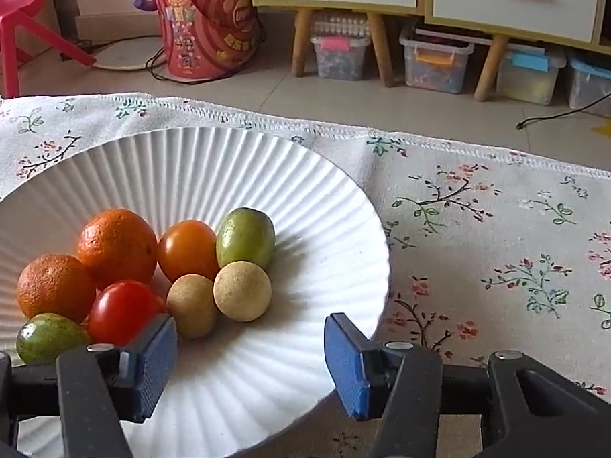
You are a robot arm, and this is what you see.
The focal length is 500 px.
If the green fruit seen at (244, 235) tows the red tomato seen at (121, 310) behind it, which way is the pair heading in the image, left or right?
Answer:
Right.
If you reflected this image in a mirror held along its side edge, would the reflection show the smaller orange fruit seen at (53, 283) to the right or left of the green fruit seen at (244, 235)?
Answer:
Right.
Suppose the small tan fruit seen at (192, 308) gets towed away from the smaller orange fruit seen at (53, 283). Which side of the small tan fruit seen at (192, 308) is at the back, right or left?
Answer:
Left.
